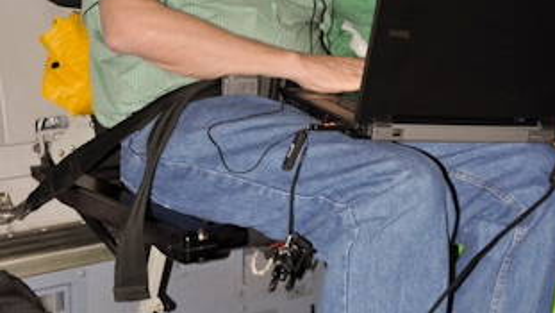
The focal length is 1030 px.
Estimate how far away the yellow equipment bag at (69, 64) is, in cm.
251.2
